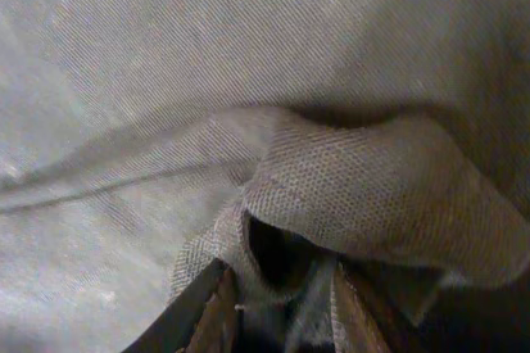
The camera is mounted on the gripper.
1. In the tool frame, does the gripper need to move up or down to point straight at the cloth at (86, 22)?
up
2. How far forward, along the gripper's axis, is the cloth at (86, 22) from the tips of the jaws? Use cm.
5.1 centimeters
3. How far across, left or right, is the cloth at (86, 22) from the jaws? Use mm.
left by 57 millimeters
